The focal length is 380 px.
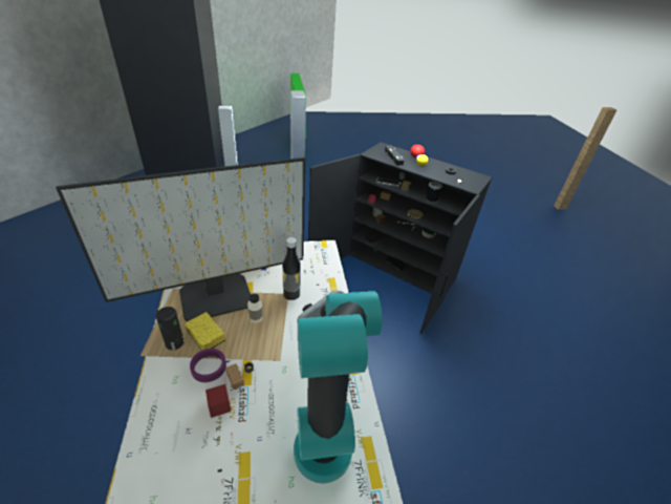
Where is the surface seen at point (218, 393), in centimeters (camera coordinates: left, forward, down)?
(29.2, 95.4, 35.3)

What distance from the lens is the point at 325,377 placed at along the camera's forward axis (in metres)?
0.685

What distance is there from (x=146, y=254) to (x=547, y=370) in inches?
84.40

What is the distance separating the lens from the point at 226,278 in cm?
133.8

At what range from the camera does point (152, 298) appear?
93.58 inches

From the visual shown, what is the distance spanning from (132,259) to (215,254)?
0.736 feet

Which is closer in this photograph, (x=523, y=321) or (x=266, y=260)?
(x=266, y=260)

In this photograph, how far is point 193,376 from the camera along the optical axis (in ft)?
3.380

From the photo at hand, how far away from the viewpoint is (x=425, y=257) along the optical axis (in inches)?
102.91

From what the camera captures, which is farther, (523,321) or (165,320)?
(523,321)

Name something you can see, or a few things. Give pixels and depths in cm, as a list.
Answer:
- sponge [204,332]: 111.8 cm
- bottle [291,271]: 121.0 cm
- box [235,376]: 102.4 cm

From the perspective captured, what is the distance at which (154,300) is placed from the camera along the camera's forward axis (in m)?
2.365

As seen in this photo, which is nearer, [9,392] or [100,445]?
[100,445]

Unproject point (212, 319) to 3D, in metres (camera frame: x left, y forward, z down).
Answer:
(0.374, 1.157, 0.205)

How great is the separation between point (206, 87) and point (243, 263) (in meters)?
1.824

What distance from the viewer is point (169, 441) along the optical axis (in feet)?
2.965

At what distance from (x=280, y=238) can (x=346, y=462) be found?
0.667 metres

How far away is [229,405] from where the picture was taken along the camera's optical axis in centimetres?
95.2
